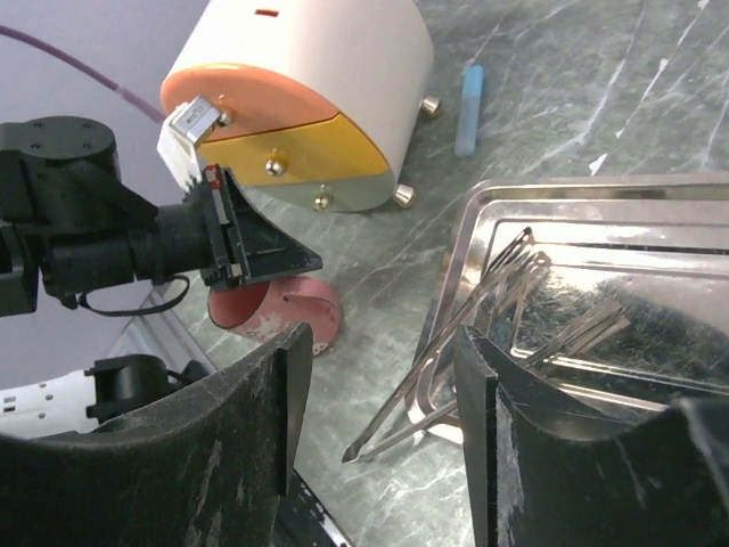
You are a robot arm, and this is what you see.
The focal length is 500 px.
Looking at this photo, what's the depth of the spot at (691, 161) in millimetres?
Answer: 402
How far back from the lens is the spot at (222, 498) in millimetres?
Answer: 76
camera to the spot at (653, 94) distance pls
Use millimetres.
Answer: 447
how far apart the spot at (691, 161) and the spot at (222, 498)
Use millimetres.
Answer: 464
